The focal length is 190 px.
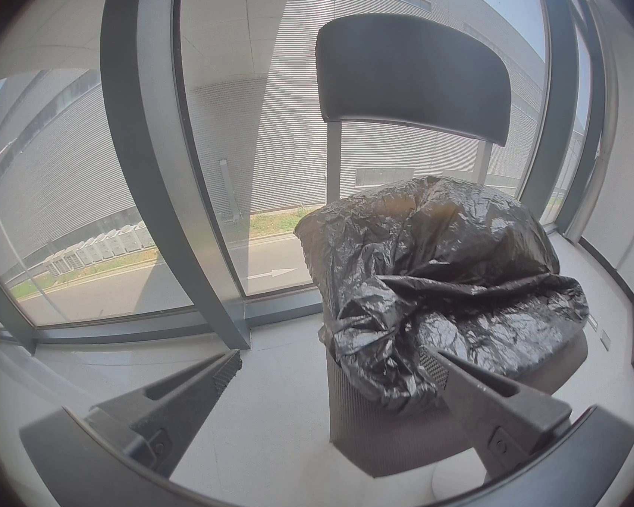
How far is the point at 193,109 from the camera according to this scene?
289 millimetres

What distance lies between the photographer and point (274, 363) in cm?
54.5

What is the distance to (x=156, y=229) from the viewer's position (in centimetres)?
26.4

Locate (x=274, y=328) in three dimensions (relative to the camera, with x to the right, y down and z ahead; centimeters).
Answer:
(-14.7, 25.8, 63.1)

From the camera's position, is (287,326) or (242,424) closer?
(242,424)

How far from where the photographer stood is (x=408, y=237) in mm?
181

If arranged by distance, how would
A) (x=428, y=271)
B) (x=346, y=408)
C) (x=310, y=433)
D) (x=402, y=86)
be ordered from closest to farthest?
(x=346, y=408) → (x=428, y=271) → (x=402, y=86) → (x=310, y=433)

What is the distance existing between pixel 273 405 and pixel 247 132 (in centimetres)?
69.1

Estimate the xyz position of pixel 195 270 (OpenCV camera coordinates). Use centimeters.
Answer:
(-23.3, 3.1, 33.3)

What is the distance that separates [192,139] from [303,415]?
28.41 inches

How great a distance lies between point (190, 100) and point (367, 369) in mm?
496

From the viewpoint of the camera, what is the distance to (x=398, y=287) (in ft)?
0.482

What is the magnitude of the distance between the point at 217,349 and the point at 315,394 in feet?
1.173

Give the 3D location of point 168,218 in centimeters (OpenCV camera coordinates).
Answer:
(-23.7, -5.6, 26.0)

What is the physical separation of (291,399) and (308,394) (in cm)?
5.2

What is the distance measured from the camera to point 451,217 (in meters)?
0.169

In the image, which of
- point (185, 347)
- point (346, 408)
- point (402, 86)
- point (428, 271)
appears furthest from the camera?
point (185, 347)

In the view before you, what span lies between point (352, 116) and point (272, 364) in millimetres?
661

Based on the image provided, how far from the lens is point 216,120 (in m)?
0.317

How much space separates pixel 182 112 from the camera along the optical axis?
276 mm

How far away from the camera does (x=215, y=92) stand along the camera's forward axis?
28.2cm

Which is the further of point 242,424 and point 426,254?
point 242,424
